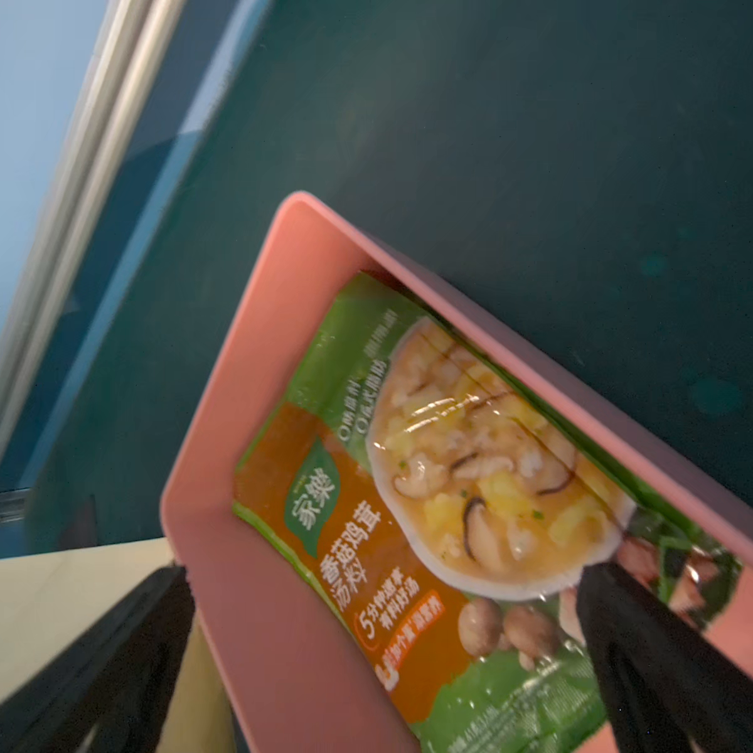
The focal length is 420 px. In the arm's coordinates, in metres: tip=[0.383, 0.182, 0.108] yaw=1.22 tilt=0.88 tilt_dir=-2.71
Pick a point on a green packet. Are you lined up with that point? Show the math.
Green packet: pixel (428, 492)
Where the gripper would land, going straight down: (508, 547)
Offset right in the picture ~ -0.030 m
Offset up in the picture ~ 0.014 m
Picture right, in the arm's axes = (cos(yaw), sin(yaw)) = (cos(1.22), sin(1.22)) = (0.344, 0.939)
Picture up, in the arm's axes = (-sin(yaw), cos(yaw)) = (-0.939, 0.344)
Move = offset right * picture right + offset up * picture up = -0.030 * (0.344, 0.939) + 0.014 * (-0.939, 0.344) = (-0.023, -0.023) m
Target = tip + move = (0.383, 0.182) + (-0.023, -0.023) = (0.360, 0.159) m
Distance to move = sqrt((-0.023)**2 + (-0.023)**2) = 0.033 m
Lined up (within 0.02 m)? 0.033 >= 0.02, so no
